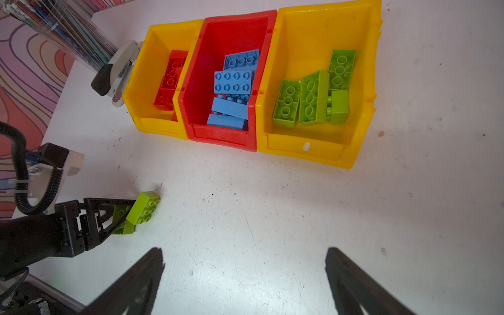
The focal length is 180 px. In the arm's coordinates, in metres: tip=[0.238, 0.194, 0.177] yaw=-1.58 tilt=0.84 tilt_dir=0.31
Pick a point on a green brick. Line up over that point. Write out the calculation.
Green brick: pixel (287, 101)
Going straight down, the gripper lands at: (280, 233)
Gap right in the picture ~ 0.026 m
Gap up in the picture ~ 0.176 m
Picture right, in the arm's axes = (cos(yaw), sin(yaw)) = (cos(-1.58), sin(-1.58)) = (-0.009, -1.000)
Picture up, in the arm's axes = (-sin(yaw), cos(yaw)) = (1.000, -0.009)
Move = gap right * picture right + gap up * picture up = 0.026 * (-0.009, -1.000) + 0.176 * (1.000, -0.009) = (0.176, -0.028) m
Target = tip + move = (0.238, 0.194) + (0.176, -0.028) = (0.414, 0.166) m
Length of the move = sqrt(0.176**2 + (-0.028)**2) = 0.178 m
Lined up before the move (within 0.02 m)? 0.178 >= 0.02, so no
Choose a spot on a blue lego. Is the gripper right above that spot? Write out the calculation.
Blue lego: pixel (231, 107)
Going straight down, the gripper lands at: (280, 233)
Gap right in the picture ~ -0.054 m
Gap up in the picture ~ 0.166 m
Picture right, in the arm's axes = (cos(yaw), sin(yaw)) = (cos(-1.58), sin(-1.58)) = (-0.009, -1.000)
Picture up, in the arm's axes = (-sin(yaw), cos(yaw)) = (1.000, -0.009)
Move = gap right * picture right + gap up * picture up = -0.054 * (-0.009, -1.000) + 0.166 * (1.000, -0.009) = (0.166, 0.053) m
Target = tip + move = (0.238, 0.194) + (0.166, 0.053) = (0.404, 0.247) m
Length of the move = sqrt(0.166**2 + 0.053**2) = 0.174 m
Lined up (within 0.02 m)? 0.174 >= 0.02, so no
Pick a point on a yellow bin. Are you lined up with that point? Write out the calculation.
Yellow bin: pixel (314, 30)
Going straight down, the gripper lands at: (280, 233)
Gap right in the picture ~ 0.072 m
Gap up in the picture ~ 0.250 m
Picture right, in the arm's axes = (cos(yaw), sin(yaw)) = (cos(-1.58), sin(-1.58)) = (-0.009, -1.000)
Picture up, in the arm's axes = (-sin(yaw), cos(yaw)) = (1.000, -0.009)
Move = gap right * picture right + gap up * picture up = 0.072 * (-0.009, -1.000) + 0.250 * (1.000, -0.009) = (0.249, -0.074) m
Target = tip + move = (0.238, 0.194) + (0.249, -0.074) = (0.487, 0.120) m
Length of the move = sqrt(0.249**2 + (-0.074)**2) = 0.260 m
Lined up (within 0.02 m)? 0.260 >= 0.02, so no
